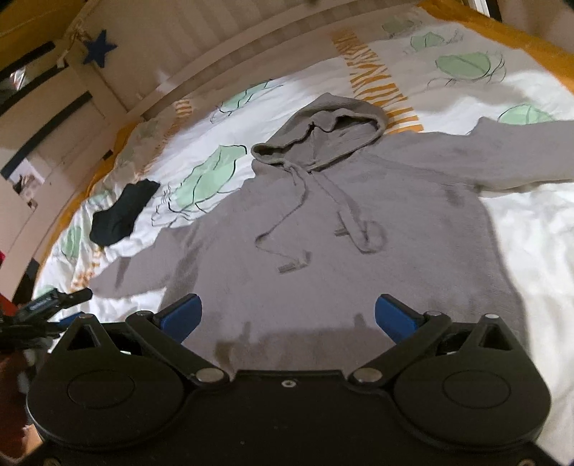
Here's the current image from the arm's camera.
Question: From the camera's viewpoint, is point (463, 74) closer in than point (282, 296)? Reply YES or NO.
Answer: NO

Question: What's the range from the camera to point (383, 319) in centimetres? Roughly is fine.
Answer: around 11 cm

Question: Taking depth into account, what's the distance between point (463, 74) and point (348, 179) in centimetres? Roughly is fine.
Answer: around 37 cm

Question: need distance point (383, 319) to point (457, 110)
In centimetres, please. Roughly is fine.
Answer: around 39 cm

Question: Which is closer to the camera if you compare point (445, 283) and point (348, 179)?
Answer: point (445, 283)

